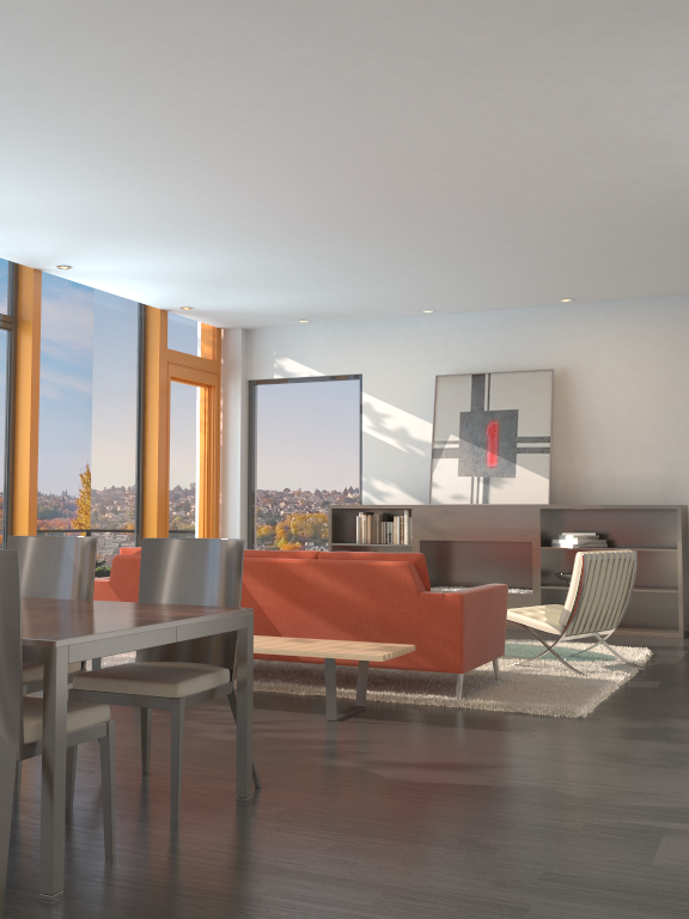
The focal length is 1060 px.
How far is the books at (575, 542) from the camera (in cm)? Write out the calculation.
Edge pixels: (551, 543), (607, 543)
Physical span: about 52.5 cm
Apparent span = 607 - 551 = 56 px
Depth = focal length * physical span / apparent span = 1060 * 52.5 / 56 = 993.8 cm
